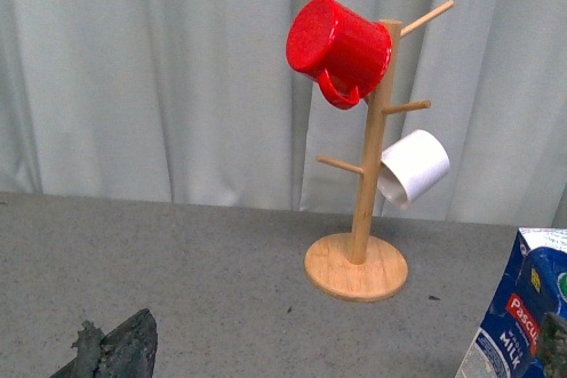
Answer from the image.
<question>Is it correct to say that the red mug sits farther from the camera than the wooden mug tree?</question>
<answer>no</answer>
<question>Suppose scene points in front of the lens get negative z values. Which object's z is the minimum of the two, the wooden mug tree or the red mug?</question>
<answer>the wooden mug tree</answer>
<question>To drag the cup away from the centre of the photo, which way should it be pulled, right or left?</question>
<answer>right</answer>
